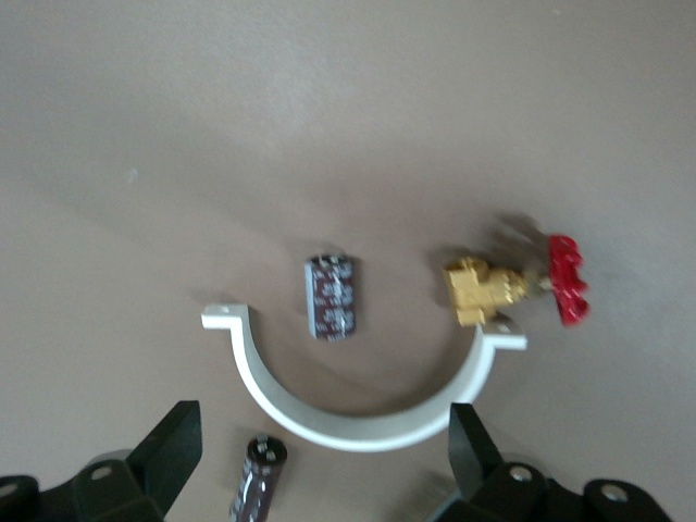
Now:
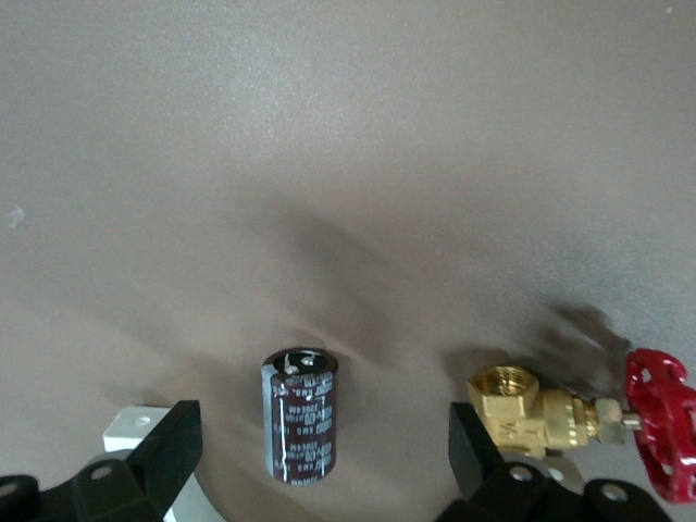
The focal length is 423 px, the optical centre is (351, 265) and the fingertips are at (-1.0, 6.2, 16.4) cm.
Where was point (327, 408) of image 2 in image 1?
[349, 288]
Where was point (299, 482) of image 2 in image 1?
[332, 337]
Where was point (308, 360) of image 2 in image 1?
[334, 258]
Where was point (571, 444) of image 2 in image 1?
[508, 301]
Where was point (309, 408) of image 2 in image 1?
[337, 286]
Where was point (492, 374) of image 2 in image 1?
[458, 263]
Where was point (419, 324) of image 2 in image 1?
[408, 233]
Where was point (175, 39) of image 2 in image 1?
[236, 48]
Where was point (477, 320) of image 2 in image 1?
[447, 228]
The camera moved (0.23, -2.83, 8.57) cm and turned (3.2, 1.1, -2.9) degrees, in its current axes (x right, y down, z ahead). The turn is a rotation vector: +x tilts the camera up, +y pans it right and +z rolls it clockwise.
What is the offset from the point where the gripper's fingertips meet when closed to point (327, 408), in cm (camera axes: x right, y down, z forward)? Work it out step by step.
Same point in image 1: (349, 288)
Lens distortion: small
Without the rotation = (349, 288) rotated by (-3.2, -1.1, 2.9) degrees = (339, 311)
Shift in y = 311 - 408 = -97 px
Pixels from centre = 311 - 265 = 46 px
Depth = (focal length · move down - pixels from centre · move ahead) / shift = (423 · (-2.83) - 46 · 8.57) / (-97) = (-1197.09 - 394.22) / (-97) = -1591.31 / (-97) = 16.4 cm
Right of the camera = (x - centre x) · depth / focal length = (327 - 351) · 16.4 / 423 = -0.9 cm
Down from the camera = (y - centre y) · depth / focal length = (408 - 265) · 16.4 / 423 = 5.5 cm
Offset = (right, down, depth) - fingertips = (-0.9, 5.5, 16.4) - (-1.0, 6.2, 16.4) = (0.1, -0.7, 0.0) cm
Would the fingertips close on that exact spot? yes
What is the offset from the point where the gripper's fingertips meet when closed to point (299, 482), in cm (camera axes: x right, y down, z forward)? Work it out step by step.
Same point in image 1: (332, 337)
Lens distortion: small
Without the rotation = (332, 337) rotated by (-3.2, -1.1, 2.9) degrees = (319, 360)
Shift in y = 360 - 482 = -122 px
Pixels from centre = 360 - 265 = 95 px
Depth = (focal length · move down - pixels from centre · move ahead) / shift = (423 · (-2.83) - 95 · 8.57) / (-122) = (-1197.09 - 814.15) / (-122) = -2011.24 / (-122) = 16.5 cm
Right of the camera = (x - centre x) · depth / focal length = (299 - 351) · 16.5 / 423 = -2.0 cm
Down from the camera = (y - centre y) · depth / focal length = (482 - 265) · 16.5 / 423 = 8.5 cm
Offset = (right, down, depth) - fingertips = (-2.0, 8.5, 16.5) - (-1.0, 6.2, 16.4) = (-1.0, 2.3, 0.1) cm
Would the fingertips close on that exact spot? no
